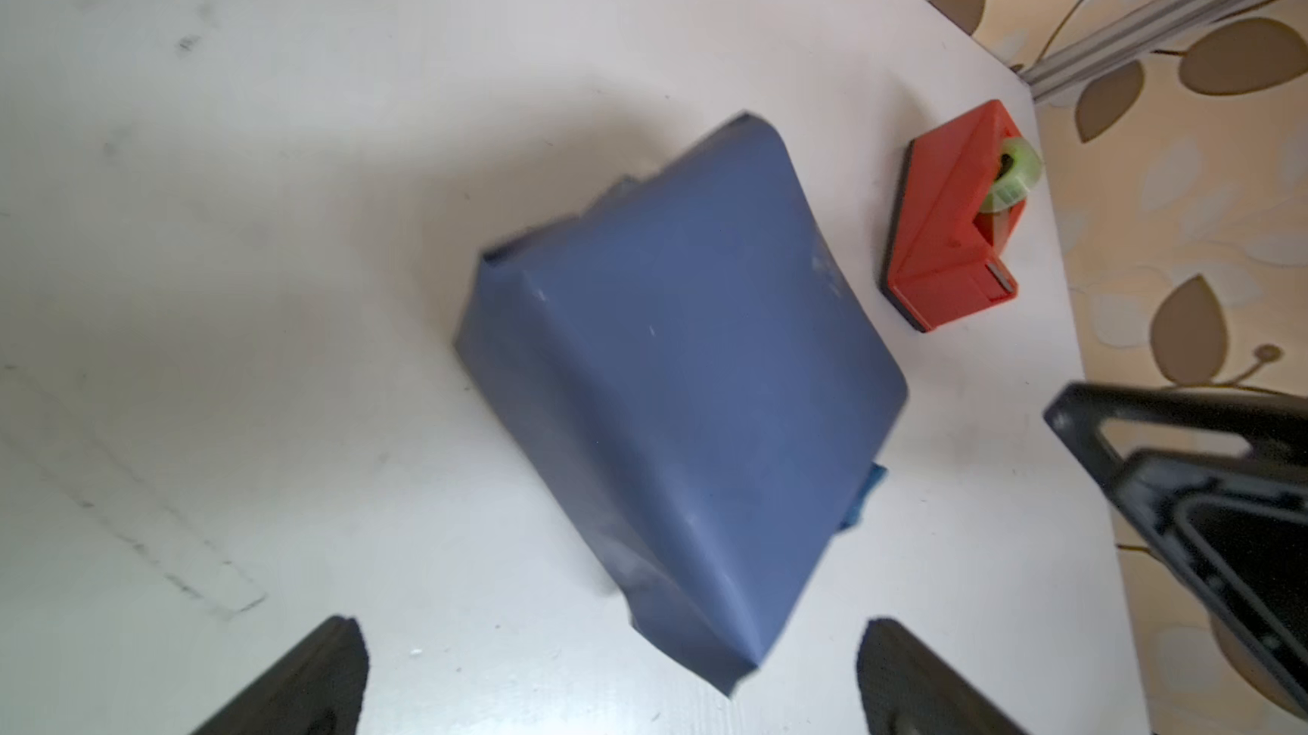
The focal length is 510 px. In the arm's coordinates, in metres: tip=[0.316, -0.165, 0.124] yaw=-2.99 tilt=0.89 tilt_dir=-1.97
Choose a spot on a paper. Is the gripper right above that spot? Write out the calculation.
Paper: pixel (682, 378)
Where the gripper would land: (440, 580)
Error right in the picture ≈ 0.048 m
Error up in the picture ≈ 0.060 m
Picture right, in the arm's axes = (cos(yaw), sin(yaw)) = (cos(-2.99), sin(-2.99)) = (-0.989, -0.151)
Picture up, in the arm's axes = (-sin(yaw), cos(yaw)) = (0.151, -0.989)
Move = error right × picture right + error up × picture up = 0.048 × (-0.989, -0.151) + 0.060 × (0.151, -0.989) = (-0.038, -0.067) m
Goal = tip + move = (0.316, -0.165) + (-0.038, -0.067) = (0.278, -0.232) m
Length of the move = √((-0.038)² + (-0.067)²) = 0.077 m
Lined up (within 0.02 m)? 0.077 ≥ 0.02, so no
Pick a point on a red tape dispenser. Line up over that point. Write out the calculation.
Red tape dispenser: pixel (951, 221)
Where the gripper would land: (440, 580)
Error right in the picture ≈ 0.315 m
Error up in the picture ≈ 0.202 m
Picture right, in the arm's axes = (cos(yaw), sin(yaw)) = (cos(-2.99), sin(-2.99)) = (-0.989, -0.151)
Picture up, in the arm's axes = (-sin(yaw), cos(yaw)) = (0.151, -0.989)
Move = error right × picture right + error up × picture up = 0.315 × (-0.989, -0.151) + 0.202 × (0.151, -0.989) = (-0.281, -0.247) m
Goal = tip + move = (0.316, -0.165) + (-0.281, -0.247) = (0.035, -0.412) m
Length of the move = √((-0.281)² + (-0.247)²) = 0.374 m
Lined up before moving (within 0.02 m)? 0.374 ≥ 0.02, so no
